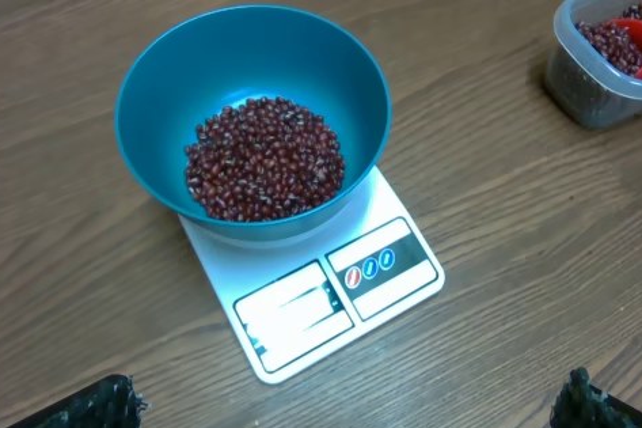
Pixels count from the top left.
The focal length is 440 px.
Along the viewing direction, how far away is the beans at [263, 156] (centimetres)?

31.4 cm

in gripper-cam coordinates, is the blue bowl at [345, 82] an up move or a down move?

up

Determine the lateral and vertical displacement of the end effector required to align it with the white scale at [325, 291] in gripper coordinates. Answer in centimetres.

2.0 cm left, 9.5 cm down

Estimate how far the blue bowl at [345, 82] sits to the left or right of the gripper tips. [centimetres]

0.6 cm left

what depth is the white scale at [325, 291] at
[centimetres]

31.3 cm

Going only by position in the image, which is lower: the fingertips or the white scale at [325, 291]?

the fingertips

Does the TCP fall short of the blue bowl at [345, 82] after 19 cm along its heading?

yes

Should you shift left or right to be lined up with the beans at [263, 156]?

left

